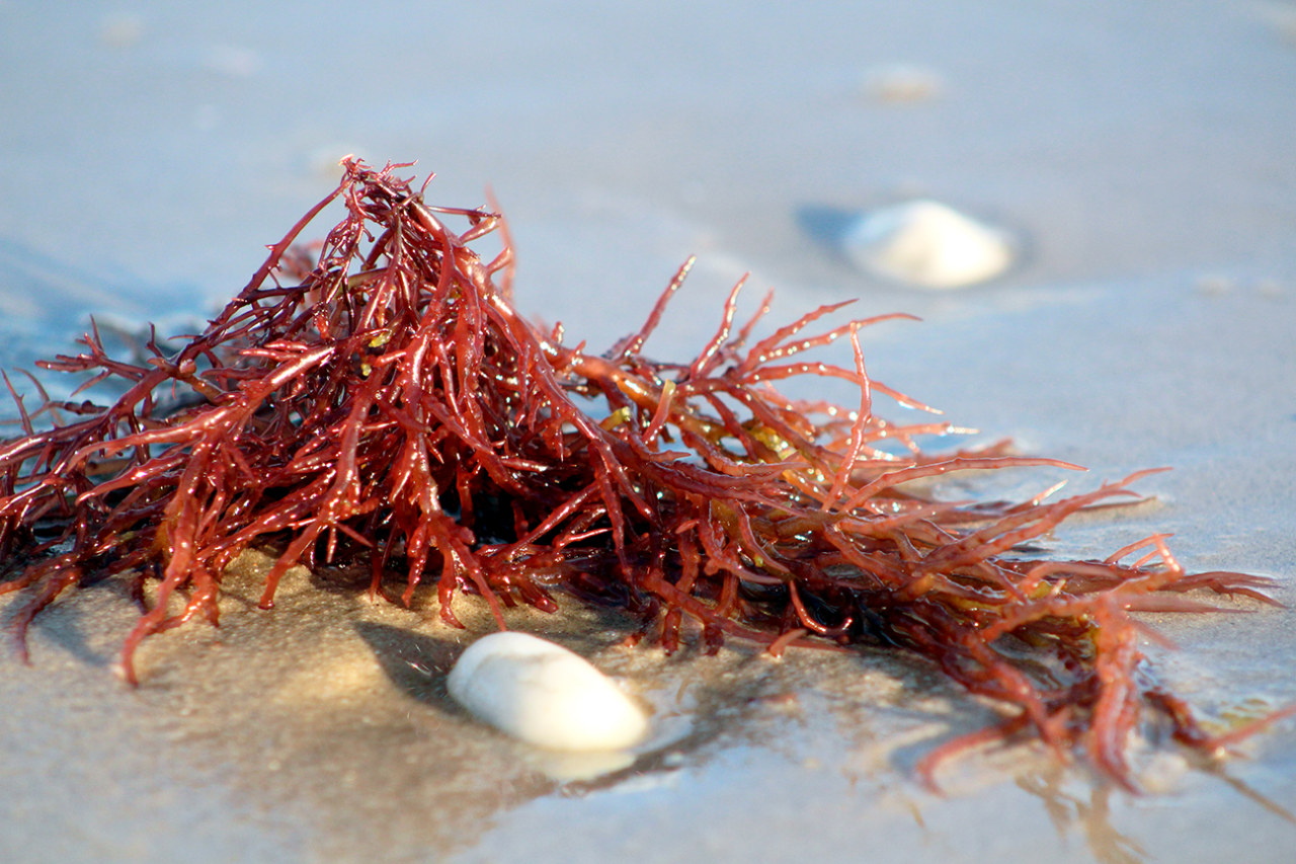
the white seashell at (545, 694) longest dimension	1.1 inches.
